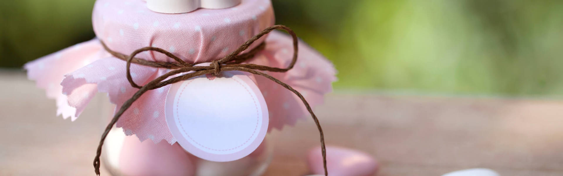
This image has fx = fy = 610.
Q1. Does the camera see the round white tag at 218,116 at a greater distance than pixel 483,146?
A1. No.

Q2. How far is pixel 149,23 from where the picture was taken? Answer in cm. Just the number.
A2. 18.5

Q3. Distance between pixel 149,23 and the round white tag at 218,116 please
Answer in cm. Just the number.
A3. 3.6

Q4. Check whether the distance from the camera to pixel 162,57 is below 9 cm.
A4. No.

